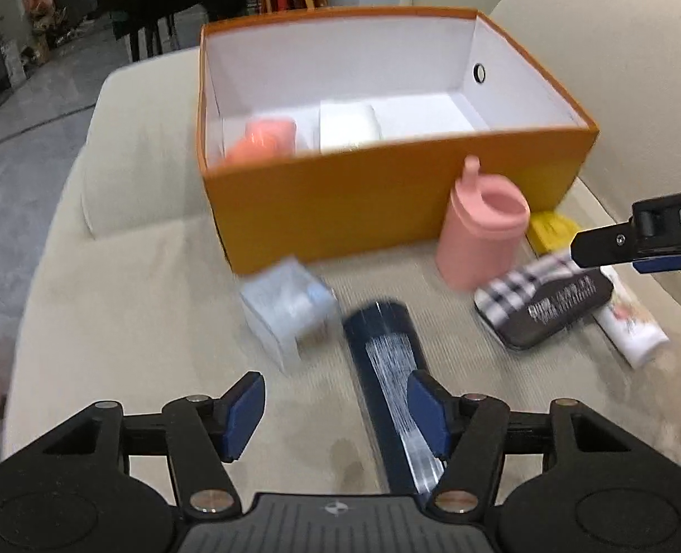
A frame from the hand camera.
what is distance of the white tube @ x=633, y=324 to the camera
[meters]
About 0.240 m
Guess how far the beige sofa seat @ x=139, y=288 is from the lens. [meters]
About 0.307 m
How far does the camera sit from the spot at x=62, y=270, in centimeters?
About 34.1 cm
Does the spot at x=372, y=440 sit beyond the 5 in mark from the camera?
Yes
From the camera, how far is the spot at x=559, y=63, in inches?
About 17.4 in
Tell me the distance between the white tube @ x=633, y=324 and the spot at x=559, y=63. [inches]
About 15.0 in
